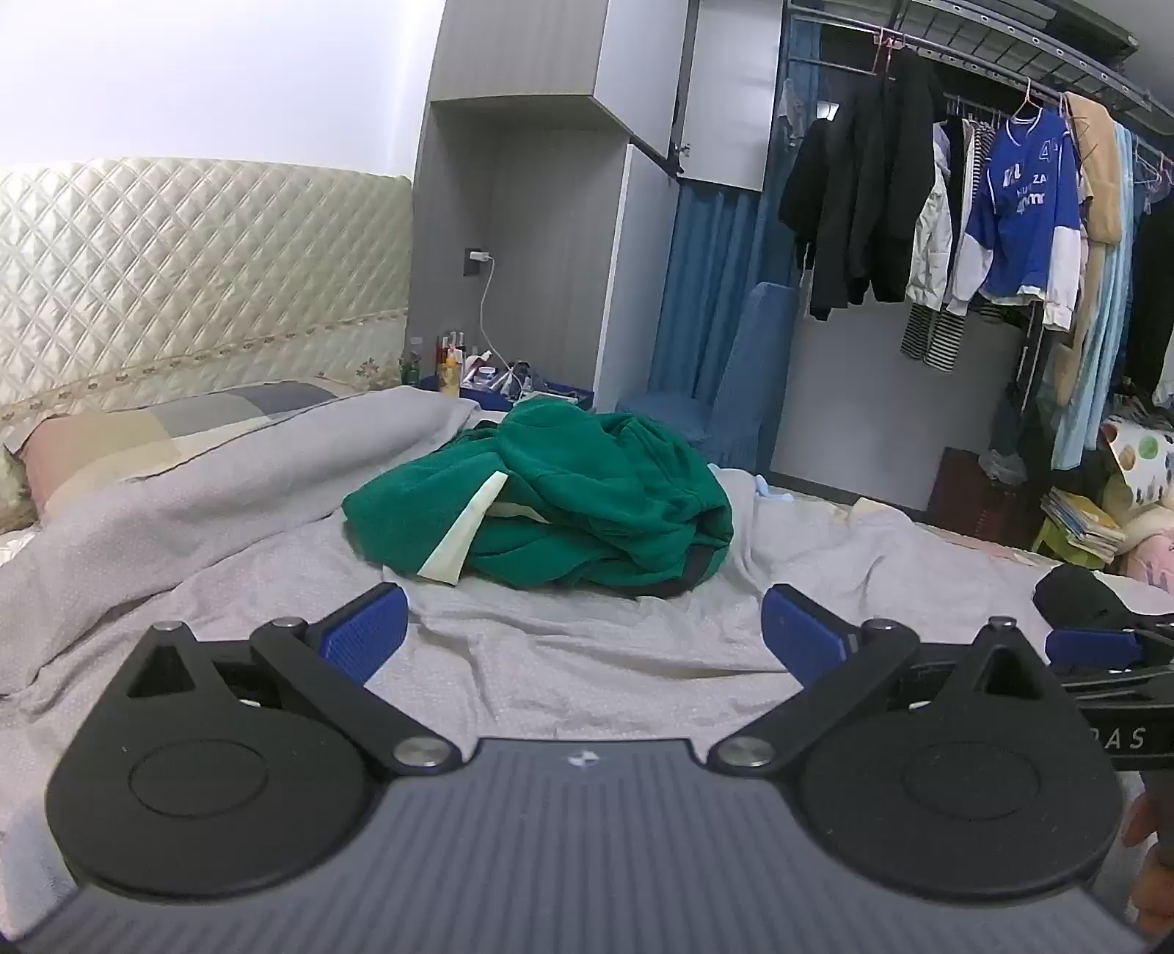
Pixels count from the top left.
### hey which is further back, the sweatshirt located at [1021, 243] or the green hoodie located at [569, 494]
the sweatshirt

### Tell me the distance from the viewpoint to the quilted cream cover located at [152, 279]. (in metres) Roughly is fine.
0.69 metres

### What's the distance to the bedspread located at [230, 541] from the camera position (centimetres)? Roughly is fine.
58 centimetres

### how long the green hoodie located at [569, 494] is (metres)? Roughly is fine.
0.48 metres

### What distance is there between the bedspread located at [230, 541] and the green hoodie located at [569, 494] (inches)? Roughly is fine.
17 inches

